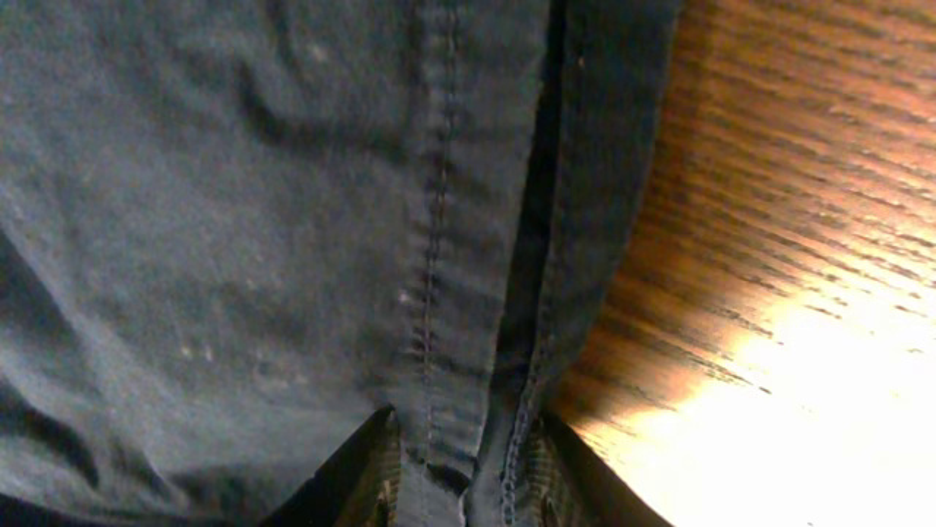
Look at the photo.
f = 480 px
How far away is the black garment located at (319, 182) from the hand's fingertips? Roughly is fine.
=> Around 57mm
